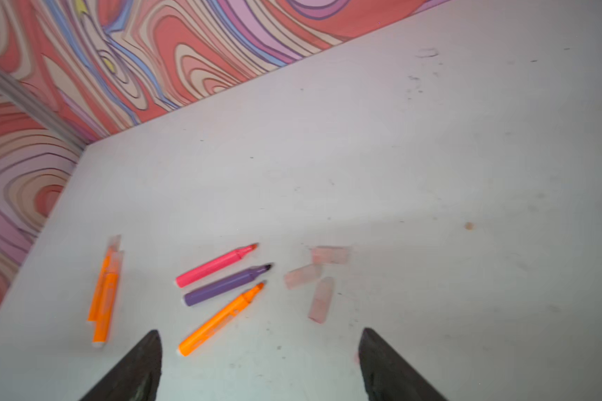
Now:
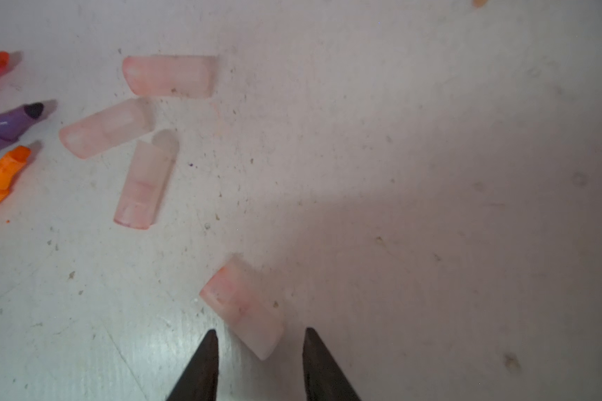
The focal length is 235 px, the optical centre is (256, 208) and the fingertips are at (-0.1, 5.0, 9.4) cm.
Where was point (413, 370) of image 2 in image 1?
out of view
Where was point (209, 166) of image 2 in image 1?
[348, 294]
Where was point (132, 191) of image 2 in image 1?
[316, 303]
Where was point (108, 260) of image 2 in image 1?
[299, 340]
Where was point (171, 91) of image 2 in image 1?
[331, 261]
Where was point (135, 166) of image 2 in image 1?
[317, 292]
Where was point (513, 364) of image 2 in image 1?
out of view
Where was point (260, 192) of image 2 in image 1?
[376, 308]
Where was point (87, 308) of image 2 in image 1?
[287, 367]
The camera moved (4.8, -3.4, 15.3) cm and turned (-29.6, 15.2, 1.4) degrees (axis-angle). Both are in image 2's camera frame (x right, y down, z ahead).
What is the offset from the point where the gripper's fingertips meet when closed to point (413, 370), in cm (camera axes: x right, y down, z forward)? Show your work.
Match in image 1: out of view, so can't triangulate
Depth ~ 9.6 cm
Right of the camera ~ 6.5 cm
Down from the camera ~ 6.2 cm
From the fingertips = (right, down, depth) - fingertips = (6.5, 6.2, 9.6) - (-0.1, 5.0, 9.4) = (6.6, 1.2, 0.2) cm
Between the fingers? no
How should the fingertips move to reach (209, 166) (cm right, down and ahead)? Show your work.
Match in image 1: (348, 294)
Lens distortion: small
With the camera's turn undone = (348, 294) rotated by (29.6, -15.2, -1.4) degrees = (278, 165)
Disparity in x = 278 - 209 = 69 px
Pixels from centre = 278 - 256 = 22 px
Depth = (focal length * move right - pixels from centre * move ahead) / disparity = (235 * 4.8 - 22 * 15.3) / 69 = (1128 - 336.6) / 69 = 791.4 / 69 = 11.5 cm
Right of the camera ~ -2.3 cm
Down from the camera ~ -1.9 cm
From the fingertips = (right, down, depth) - fingertips = (-2.3, -1.9, 11.5) - (-0.1, 5.0, 9.4) = (-2.2, -6.9, 2.1) cm
Between the fingers? no
